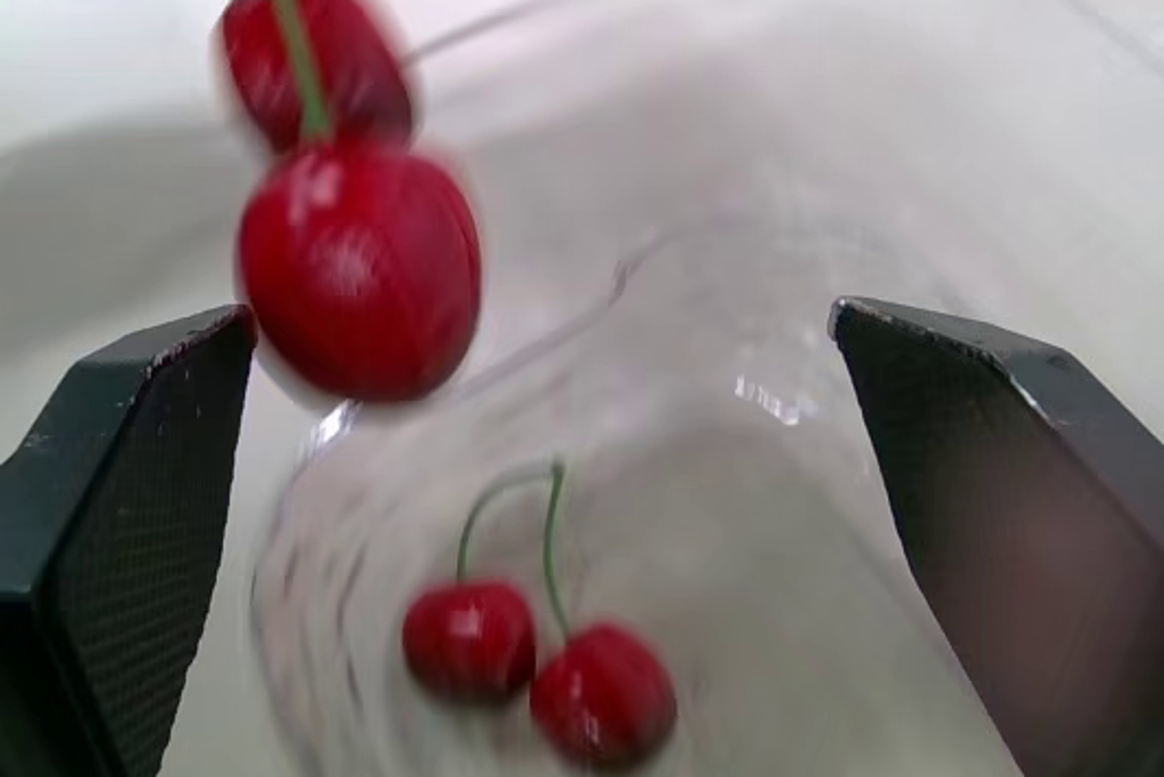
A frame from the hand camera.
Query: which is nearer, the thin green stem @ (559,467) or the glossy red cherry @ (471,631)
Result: The glossy red cherry
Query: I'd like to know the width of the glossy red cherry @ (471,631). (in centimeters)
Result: 3.1 cm
